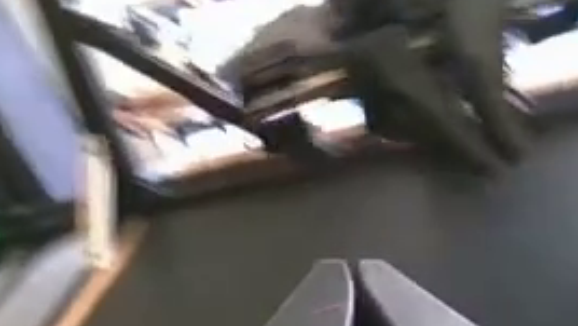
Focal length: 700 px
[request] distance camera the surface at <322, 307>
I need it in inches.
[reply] It's about 3.3 inches away.
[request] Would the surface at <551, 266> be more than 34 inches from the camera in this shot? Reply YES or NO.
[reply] NO.
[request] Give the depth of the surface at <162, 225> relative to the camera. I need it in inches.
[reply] The camera is 30.2 inches from the surface at <162, 225>.
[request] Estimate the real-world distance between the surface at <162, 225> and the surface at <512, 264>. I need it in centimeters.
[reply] approx 40.3 centimeters
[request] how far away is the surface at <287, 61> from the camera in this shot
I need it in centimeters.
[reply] That's 31.9 centimeters.
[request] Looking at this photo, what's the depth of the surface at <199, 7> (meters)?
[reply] 3.231 meters, roughly.
